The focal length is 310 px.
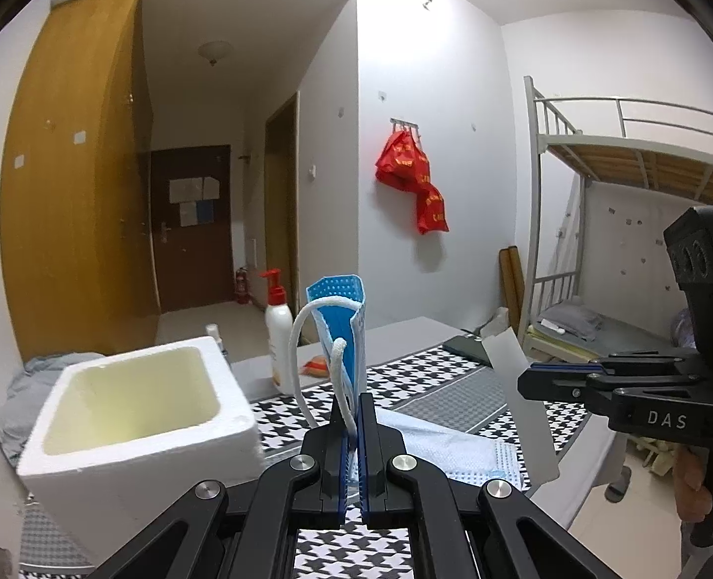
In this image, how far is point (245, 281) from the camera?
3.684 metres

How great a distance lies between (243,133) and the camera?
338.0 cm

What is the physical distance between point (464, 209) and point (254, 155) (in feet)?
7.481

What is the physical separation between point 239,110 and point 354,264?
3158 millimetres

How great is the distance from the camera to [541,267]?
2.185 m

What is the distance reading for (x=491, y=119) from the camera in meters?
1.950

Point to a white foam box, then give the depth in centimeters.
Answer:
(141, 415), 23.8 centimeters

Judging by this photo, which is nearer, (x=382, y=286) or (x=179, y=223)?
(x=382, y=286)

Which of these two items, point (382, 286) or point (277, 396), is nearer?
point (277, 396)

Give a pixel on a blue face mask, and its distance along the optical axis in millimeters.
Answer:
(342, 325), 104 millimeters

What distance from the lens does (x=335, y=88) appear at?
154.4 centimetres

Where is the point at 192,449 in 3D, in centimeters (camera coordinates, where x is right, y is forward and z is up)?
(-9.1, 13.4, -8.6)

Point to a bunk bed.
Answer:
[645, 166]

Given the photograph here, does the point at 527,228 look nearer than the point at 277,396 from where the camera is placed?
No

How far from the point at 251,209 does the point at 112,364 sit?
10.931 ft

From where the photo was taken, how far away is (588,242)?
1.801 metres

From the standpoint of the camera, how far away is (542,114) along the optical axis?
1.705 m

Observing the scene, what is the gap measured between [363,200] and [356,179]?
4.43 inches

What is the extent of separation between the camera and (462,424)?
1.254 ft

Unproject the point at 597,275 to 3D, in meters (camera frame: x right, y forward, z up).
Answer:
(1.791, 1.760, 0.165)
